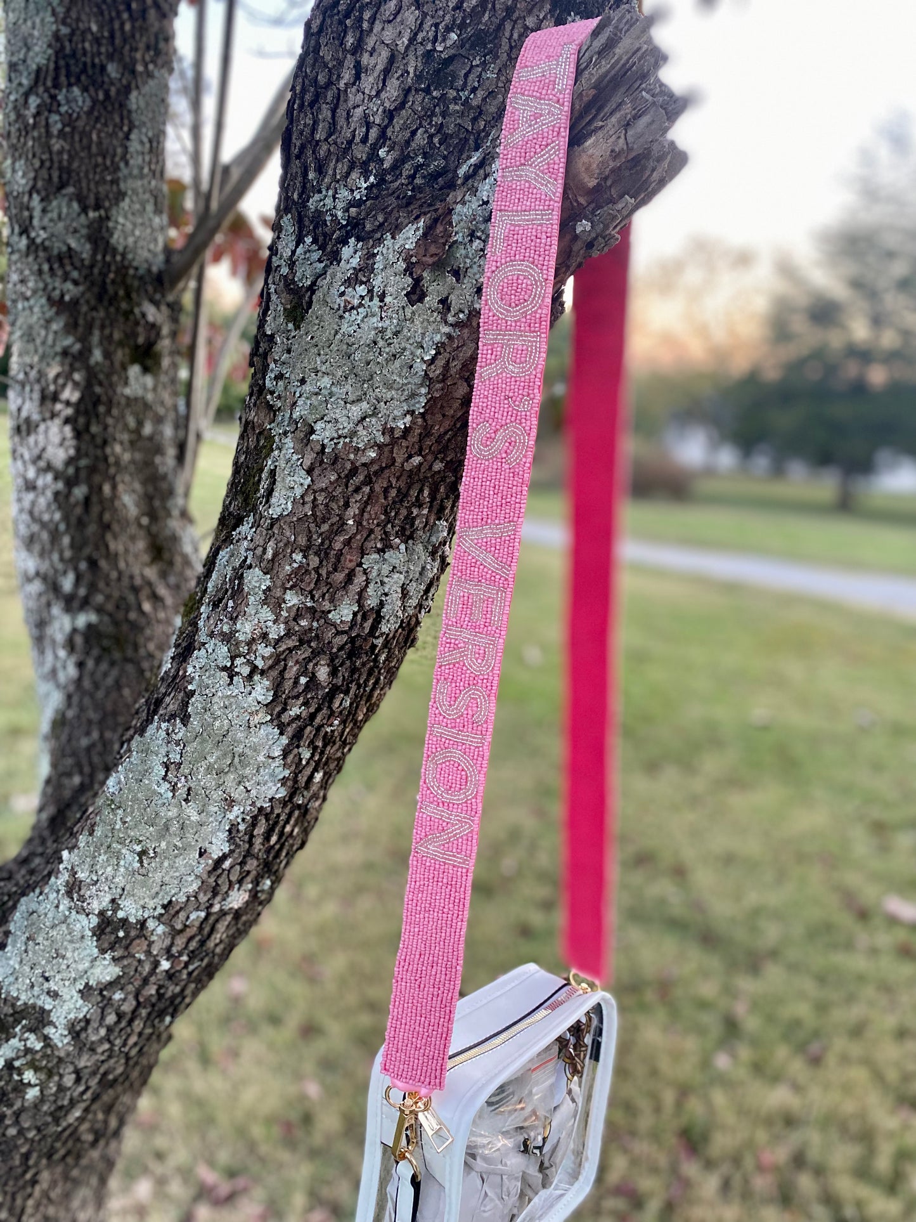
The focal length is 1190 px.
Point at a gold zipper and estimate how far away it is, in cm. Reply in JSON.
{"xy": [506, 1034], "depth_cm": 69.8}
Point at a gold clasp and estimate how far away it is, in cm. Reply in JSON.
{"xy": [407, 1125], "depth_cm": 64.5}
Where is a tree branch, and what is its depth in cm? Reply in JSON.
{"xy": [231, 189], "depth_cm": 100.9}
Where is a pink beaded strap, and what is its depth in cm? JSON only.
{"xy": [485, 556], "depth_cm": 62.3}
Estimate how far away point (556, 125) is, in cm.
58.1
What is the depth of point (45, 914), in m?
0.73
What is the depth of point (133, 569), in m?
1.02
